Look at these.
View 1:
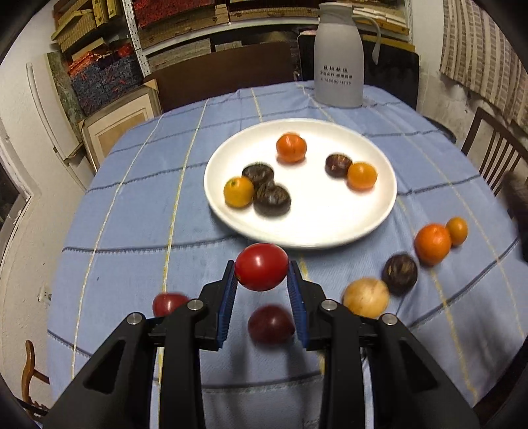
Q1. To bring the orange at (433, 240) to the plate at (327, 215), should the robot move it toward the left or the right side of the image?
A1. Left

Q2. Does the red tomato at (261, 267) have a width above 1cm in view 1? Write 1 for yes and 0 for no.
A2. 1

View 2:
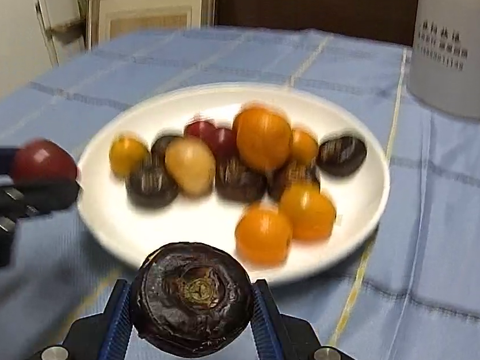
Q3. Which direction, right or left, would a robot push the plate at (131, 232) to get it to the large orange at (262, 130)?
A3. Right

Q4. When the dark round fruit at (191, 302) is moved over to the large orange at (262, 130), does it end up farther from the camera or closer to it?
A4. Farther

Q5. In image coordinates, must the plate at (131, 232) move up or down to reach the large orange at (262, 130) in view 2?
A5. Up

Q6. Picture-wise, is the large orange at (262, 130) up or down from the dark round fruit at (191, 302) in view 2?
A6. Up

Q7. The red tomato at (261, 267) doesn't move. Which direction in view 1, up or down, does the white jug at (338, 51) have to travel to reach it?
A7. Down

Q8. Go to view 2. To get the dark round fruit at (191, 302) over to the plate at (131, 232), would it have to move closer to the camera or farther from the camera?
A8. Farther

